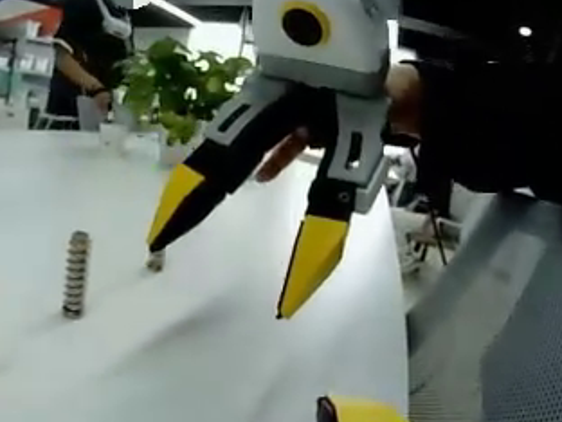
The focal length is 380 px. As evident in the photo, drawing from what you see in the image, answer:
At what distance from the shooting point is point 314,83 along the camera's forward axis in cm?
22.4

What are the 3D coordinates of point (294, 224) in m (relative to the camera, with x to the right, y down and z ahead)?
(0.022, 0.022, 0.623)

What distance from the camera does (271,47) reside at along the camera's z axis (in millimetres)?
211

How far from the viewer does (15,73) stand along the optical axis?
10.619ft

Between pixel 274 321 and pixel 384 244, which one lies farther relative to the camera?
pixel 384 244

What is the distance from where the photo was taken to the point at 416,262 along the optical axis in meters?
3.234

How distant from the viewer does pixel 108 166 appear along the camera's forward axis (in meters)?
0.741

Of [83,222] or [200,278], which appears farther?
[83,222]

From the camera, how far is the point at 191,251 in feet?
1.299

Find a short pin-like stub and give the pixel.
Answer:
(154, 258)

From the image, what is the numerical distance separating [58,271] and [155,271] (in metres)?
0.087

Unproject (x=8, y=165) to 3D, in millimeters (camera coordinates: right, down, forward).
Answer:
(-493, -91, 567)

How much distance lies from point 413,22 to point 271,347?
4.785 m

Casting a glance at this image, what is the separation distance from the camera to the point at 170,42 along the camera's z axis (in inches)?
33.72

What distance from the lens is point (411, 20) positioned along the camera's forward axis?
4.047m

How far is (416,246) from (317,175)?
128.45 inches

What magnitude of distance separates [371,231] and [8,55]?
4320 millimetres

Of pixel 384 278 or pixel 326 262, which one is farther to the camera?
pixel 384 278
